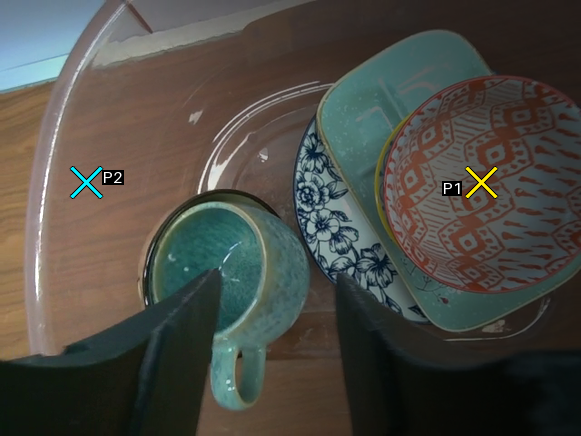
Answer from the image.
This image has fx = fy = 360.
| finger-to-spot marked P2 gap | 30 cm |
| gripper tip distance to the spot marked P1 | 17 cm |
